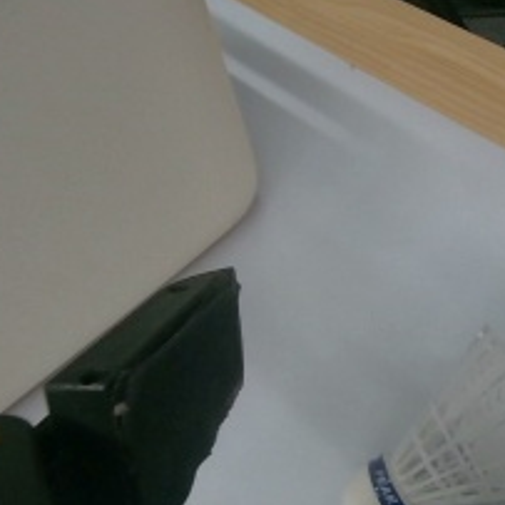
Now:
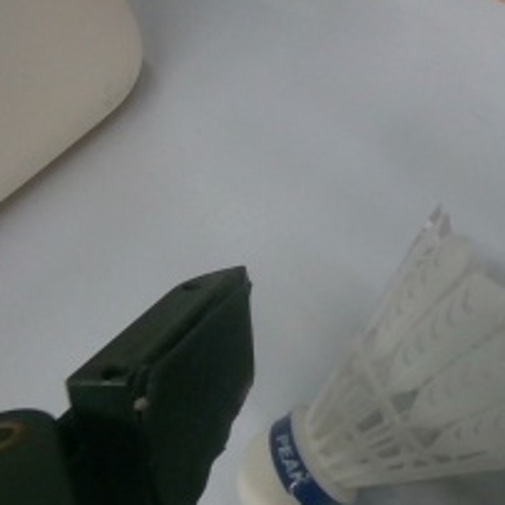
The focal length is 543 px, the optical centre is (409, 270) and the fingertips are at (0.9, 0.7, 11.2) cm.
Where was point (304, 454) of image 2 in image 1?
[395, 483]
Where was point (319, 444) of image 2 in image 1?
[404, 476]
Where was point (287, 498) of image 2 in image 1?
out of view
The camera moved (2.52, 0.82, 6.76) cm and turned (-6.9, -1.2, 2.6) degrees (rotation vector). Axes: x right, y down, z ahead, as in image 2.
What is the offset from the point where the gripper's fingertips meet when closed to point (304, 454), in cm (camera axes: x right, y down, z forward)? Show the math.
Same point in image 1: (395, 483)
Lens distortion: small
With the camera's turn undone = (395, 483) rotated by (6.9, 1.2, -2.6) degrees = (415, 411)
Shift in x = 415 - 304 = 111 px
Pixels from centre = 415 - 409 = 6 px
Depth = (focal length * move right - pixels from centre * move ahead) / shift = (543 * 2.52 - 6 * 6.76) / 111 = (1368.36 - 40.56) / 111 = 1327.8 / 111 = 12.0 cm
Right of the camera = (x - centre x) * depth / focal length = (304 - 409) * 12.0 / 543 = -2.3 cm
Down from the camera = (y - centre y) * depth / focal length = (454 - 270) * 12.0 / 543 = 4.1 cm
Offset = (right, down, depth) - fingertips = (-2.3, 4.1, 12.0) - (0.9, 0.7, 11.2) = (-3.2, 3.4, 0.8) cm
Between the fingers? no
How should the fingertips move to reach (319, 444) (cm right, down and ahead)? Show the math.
Same point in image 1: (404, 476)
Lens distortion: small
With the camera's turn undone = (404, 476) rotated by (6.9, 1.2, -2.6) degrees = (423, 404)
Shift in x = 423 - 319 = 104 px
Pixels from centre = 423 - 409 = 14 px
Depth = (focal length * move right - pixels from centre * move ahead) / shift = (543 * 2.52 - 14 * 6.76) / 104 = (1368.36 - 94.64) / 104 = 1273.72 / 104 = 12.2 cm
Right of the camera = (x - centre x) * depth / focal length = (319 - 409) * 12.2 / 543 = -2.0 cm
Down from the camera = (y - centre y) * depth / focal length = (444 - 270) * 12.2 / 543 = 3.9 cm
Offset = (right, down, depth) - fingertips = (-2.0, 3.9, 12.2) - (0.9, 0.7, 11.2) = (-2.9, 3.2, 1.0) cm
Between the fingers? no
